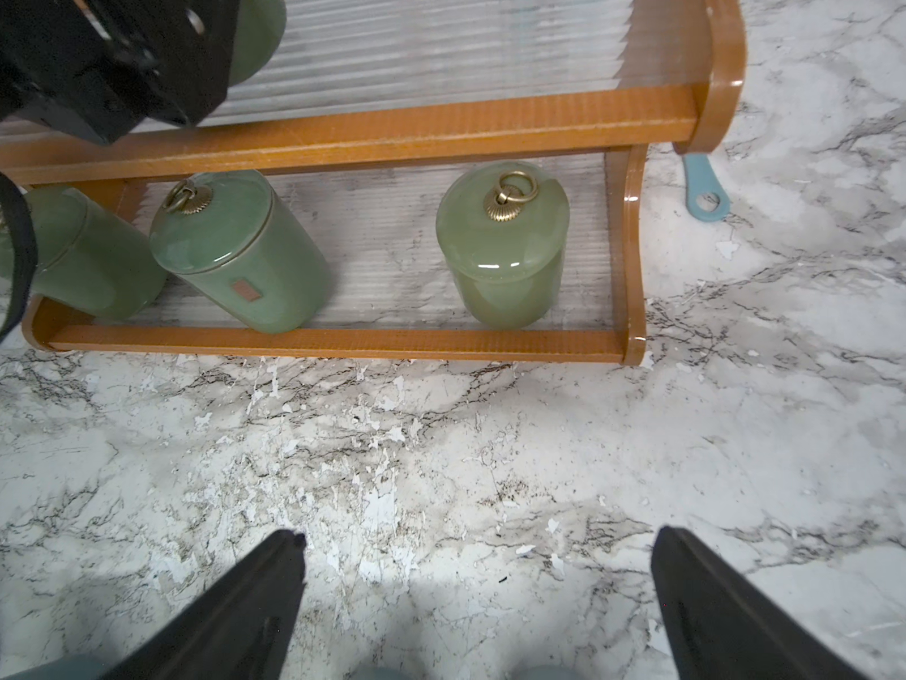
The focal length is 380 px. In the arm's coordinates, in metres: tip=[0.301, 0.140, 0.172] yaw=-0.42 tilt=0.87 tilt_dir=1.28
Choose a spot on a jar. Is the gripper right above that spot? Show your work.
Jar: pixel (501, 218)
Going straight down, the gripper lands at: (506, 527)
Error right in the image ≈ 0.007 m
Error up in the image ≈ 0.143 m
Image right, in the arm's axes = (cos(yaw), sin(yaw)) = (cos(-0.42), sin(-0.42)) = (0.913, -0.408)
Image up, in the arm's axes = (-sin(yaw), cos(yaw)) = (0.408, 0.913)
Move = error right * image right + error up * image up = 0.007 * (0.913, -0.408) + 0.143 * (0.408, 0.913) = (0.065, 0.128) m
Goal = tip + move = (0.301, 0.140) + (0.065, 0.128) = (0.366, 0.268) m
Length of the move = sqrt(0.065^2 + 0.128^2) = 0.144 m
Lined up (within 0.02 m)? 0.144 >= 0.02, so no
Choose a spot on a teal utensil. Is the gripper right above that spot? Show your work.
Teal utensil: pixel (701, 182)
Going straight down, the gripper lands at: (506, 527)
Error right in the image ≈ 0.164 m
Error up in the image ≈ 0.239 m
Image right, in the arm's axes = (cos(yaw), sin(yaw)) = (cos(-0.42), sin(-0.42)) = (0.913, -0.408)
Image up, in the arm's axes = (-sin(yaw), cos(yaw)) = (0.408, 0.913)
Move = error right * image right + error up * image up = 0.164 * (0.913, -0.408) + 0.239 * (0.408, 0.913) = (0.247, 0.151) m
Goal = tip + move = (0.301, 0.140) + (0.247, 0.151) = (0.548, 0.291) m
Length of the move = sqrt(0.247^2 + 0.151^2) = 0.289 m
Lined up (within 0.02 m)? 0.289 >= 0.02, so no
